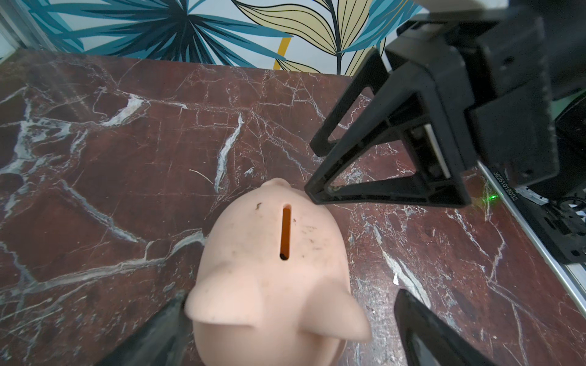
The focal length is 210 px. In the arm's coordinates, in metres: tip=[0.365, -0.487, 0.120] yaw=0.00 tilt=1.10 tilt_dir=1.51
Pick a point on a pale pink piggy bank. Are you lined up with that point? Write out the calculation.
Pale pink piggy bank: pixel (277, 291)
Where the gripper would land, going straight down: (292, 298)
Error right in the picture ≈ -0.007 m
Error up in the picture ≈ 0.002 m
Picture right, in the arm's axes = (cos(yaw), sin(yaw)) = (cos(0.00), sin(0.00)) = (1.000, 0.000)
Picture up, in the arm's axes = (-sin(yaw), cos(yaw)) = (0.000, 1.000)
Move = error right · picture right + error up · picture up = -0.007 · (1.000, 0.000) + 0.002 · (0.000, 1.000) = (-0.007, 0.002) m
New position = tip + move = (0.365, -0.487) + (-0.007, 0.002) = (0.358, -0.485) m
Length of the move = √((-0.007)² + 0.002²) = 0.007 m
Lined up (within 0.02 m)? 0.007 < 0.02, so yes
